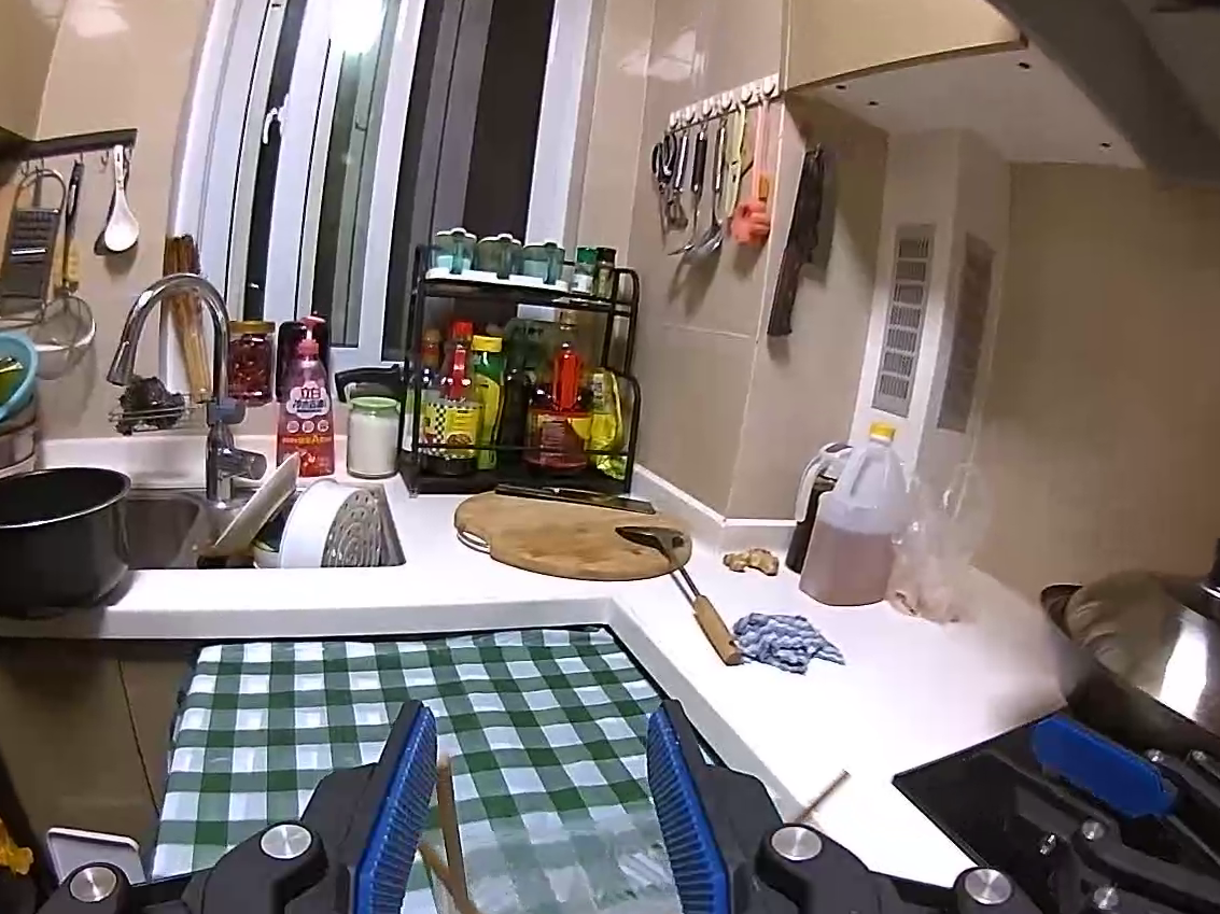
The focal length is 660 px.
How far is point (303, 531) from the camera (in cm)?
80.3
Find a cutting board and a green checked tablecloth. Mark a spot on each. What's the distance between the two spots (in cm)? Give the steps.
Cutting board: at (571, 534), depth ≈ 92.9 cm
Green checked tablecloth: at (512, 701), depth ≈ 65.0 cm
Difference in the image plane ≈ 18.6 cm
Depth difference = 92.9 − 65.0 = 27.9 cm
Total distance = √(difference in the image plane² + depth difference²) = √(18.6² + 27.9²) = 33.5 cm
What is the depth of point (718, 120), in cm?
86.2
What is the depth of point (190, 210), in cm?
100.8
